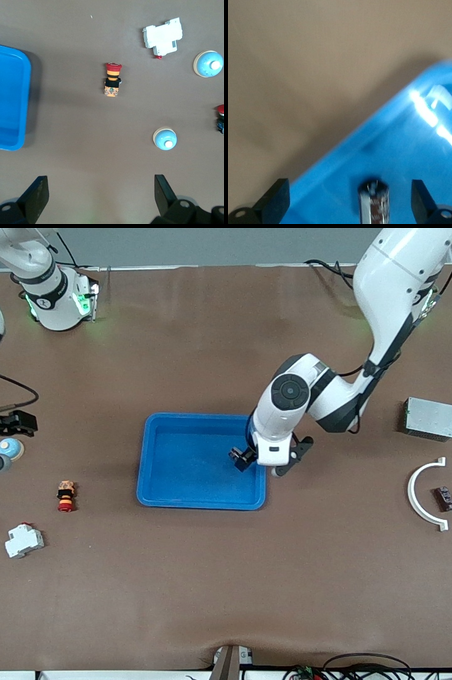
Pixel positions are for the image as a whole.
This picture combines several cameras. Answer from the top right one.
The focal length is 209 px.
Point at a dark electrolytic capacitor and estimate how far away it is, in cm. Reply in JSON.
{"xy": [374, 209], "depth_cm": 19.0}
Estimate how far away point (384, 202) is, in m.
0.195
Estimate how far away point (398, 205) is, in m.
0.219
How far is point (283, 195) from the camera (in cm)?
14.1
